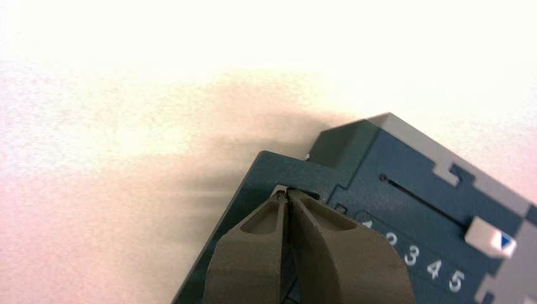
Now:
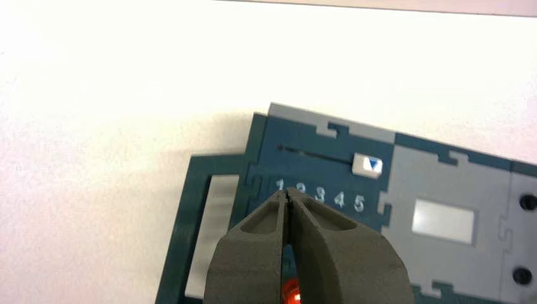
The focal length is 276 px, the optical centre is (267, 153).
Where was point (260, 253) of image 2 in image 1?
on the gripper
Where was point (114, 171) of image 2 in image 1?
[87, 161]
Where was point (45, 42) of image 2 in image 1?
out of view
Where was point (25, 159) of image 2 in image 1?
out of view
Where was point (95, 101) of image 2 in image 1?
[63, 69]
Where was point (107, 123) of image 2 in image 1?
[79, 98]
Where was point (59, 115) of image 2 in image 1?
[14, 84]
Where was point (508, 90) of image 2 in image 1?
out of view
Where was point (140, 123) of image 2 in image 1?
[122, 101]
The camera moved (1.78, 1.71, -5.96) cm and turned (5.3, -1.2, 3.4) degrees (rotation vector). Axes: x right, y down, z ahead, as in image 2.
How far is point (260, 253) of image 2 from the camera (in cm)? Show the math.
Same point in image 1: it moves with the camera, so can't triangulate
Depth ≈ 7.5 cm
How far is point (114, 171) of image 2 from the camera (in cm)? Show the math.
Same point in image 1: (87, 161)
Lens distortion: small
Without the rotation = (87, 161) rotated by (-5.3, 1.2, -3.4) degrees = (95, 197)
Shift in y = 197 - 171 = 26 px
Pixels from centre = 197 - 153 = 44 px
Depth = (focal length · move down - pixels from centre · move ahead) / shift = (276 · 1.71 - 44 · (-5.96)) / 26 = (471.96 - (-262.24)) / 26 = 734.2 / 26 = 28.2 cm
